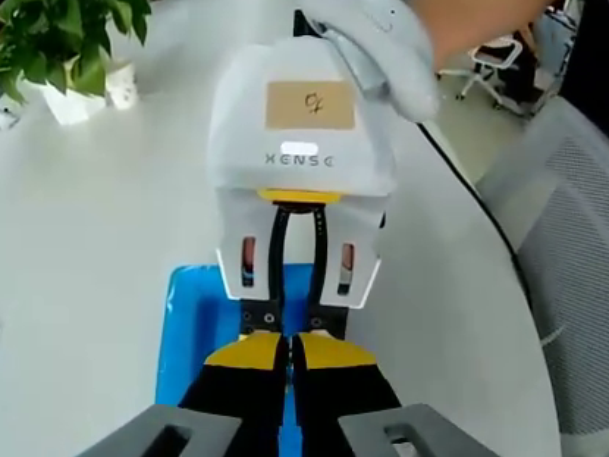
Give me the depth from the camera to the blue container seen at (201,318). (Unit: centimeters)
23.9

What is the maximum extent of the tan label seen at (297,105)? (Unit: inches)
1.0

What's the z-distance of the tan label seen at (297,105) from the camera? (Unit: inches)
3.5

